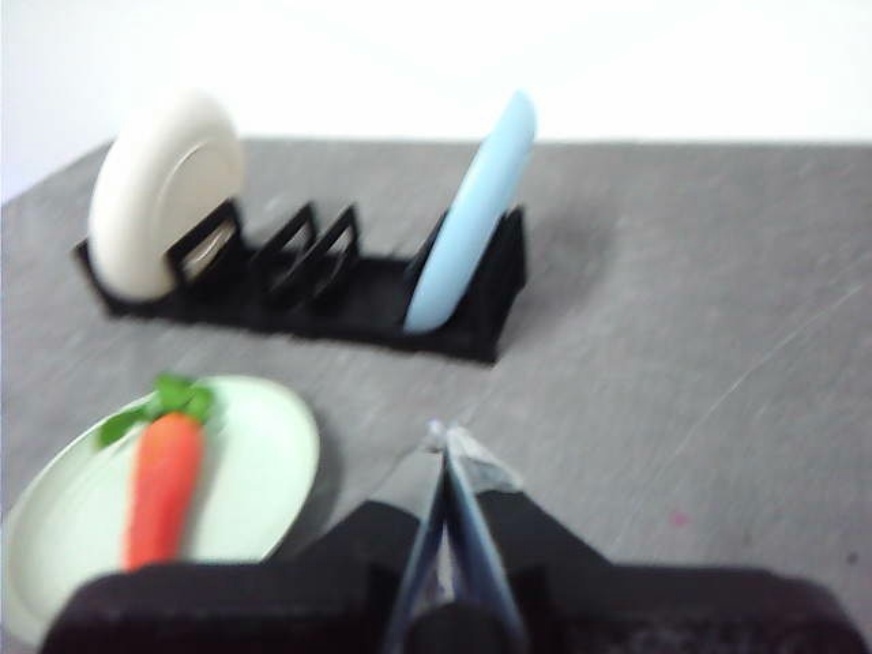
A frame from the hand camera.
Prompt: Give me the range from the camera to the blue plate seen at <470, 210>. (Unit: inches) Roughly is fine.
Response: That's 15 in.

